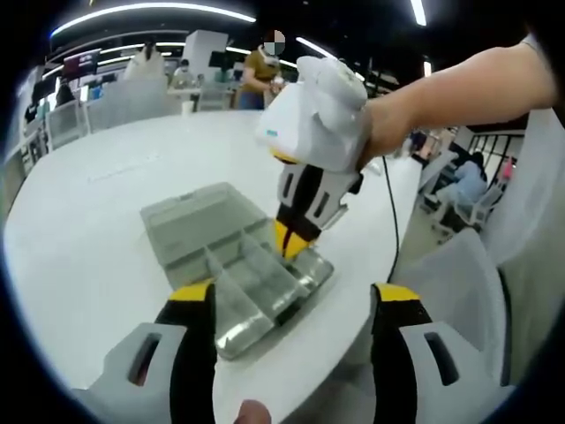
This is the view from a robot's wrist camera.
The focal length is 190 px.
Quick check: how far is point column 428, row 294 from point column 351, row 345?
1: 3 inches
2: 5 inches
Answer: 2
Let me know the depth of point column 290, row 147.
1: 8 inches
2: 4 inches
Answer: 2
Distance from camera: which is greater, point column 428, row 294 or point column 410, row 111?
1: point column 410, row 111
2: point column 428, row 294
Answer: 2
How far back from point column 267, row 132 is point column 225, row 276 along the optical axis?
1: 1 inch
2: 2 inches
Answer: 2
